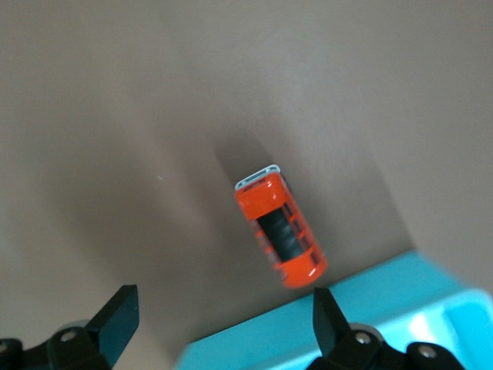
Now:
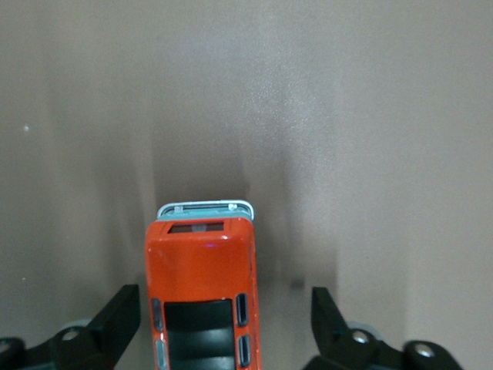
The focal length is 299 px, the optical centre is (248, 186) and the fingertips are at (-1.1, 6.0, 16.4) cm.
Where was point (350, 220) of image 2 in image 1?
[331, 150]
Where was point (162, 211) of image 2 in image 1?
[236, 186]
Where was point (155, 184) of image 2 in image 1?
[227, 176]
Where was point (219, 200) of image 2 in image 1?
[260, 170]
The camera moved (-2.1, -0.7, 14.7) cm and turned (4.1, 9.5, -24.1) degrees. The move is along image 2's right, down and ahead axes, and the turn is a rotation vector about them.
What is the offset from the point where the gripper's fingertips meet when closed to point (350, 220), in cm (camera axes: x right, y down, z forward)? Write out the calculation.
Match in image 1: (331, 150)
Lens distortion: small
Without the rotation = (331, 150) rotated by (-4.1, -9.5, 24.1) degrees = (283, 197)
Disparity in x = 283 - 350 = -67 px
Pixels from centre = 283 - 248 = 35 px
Depth = (focal length · move right - pixels from centre · move ahead) / disparity = (299 · (-2.1) - 35 · 14.7) / (-67) = (-627.9 - 514.5) / (-67) = -1142.4 / (-67) = 17.1 cm
Right of the camera = (x - centre x) · depth / focal length = (350 - 248) · 17.1 / 299 = 5.8 cm
Down from the camera = (y - centre y) · depth / focal length = (220 - 186) · 17.1 / 299 = 1.9 cm
Offset = (right, down, depth) - fingertips = (5.8, 1.9, 17.1) - (-1.1, 6.0, 16.4) = (6.9, -4.1, 0.7) cm
Would the fingertips close on that exact spot? no
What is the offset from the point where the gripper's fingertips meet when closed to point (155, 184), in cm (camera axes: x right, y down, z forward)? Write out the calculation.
Match in image 1: (227, 176)
Lens distortion: small
Without the rotation = (227, 176) rotated by (-4.1, -9.5, 24.1) degrees = (179, 178)
Disparity in x = 179 - 155 = 24 px
Pixels from centre = 179 - 248 = -69 px
Depth = (focal length · move right - pixels from centre · move ahead) / disparity = (299 · (-2.1) - (-69) · 14.7) / 24 = (-627.9 - (-1014.3)) / 24 = 386.4 / 24 = 16.1 cm
Right of the camera = (x - centre x) · depth / focal length = (155 - 248) · 16.1 / 299 = -5.0 cm
Down from the camera = (y - centre y) · depth / focal length = (184 - 186) · 16.1 / 299 = -0.1 cm
Offset = (right, down, depth) - fingertips = (-5.0, -0.1, 16.1) - (-1.1, 6.0, 16.4) = (-3.9, -6.1, -0.3) cm
Would the fingertips close on that exact spot? no
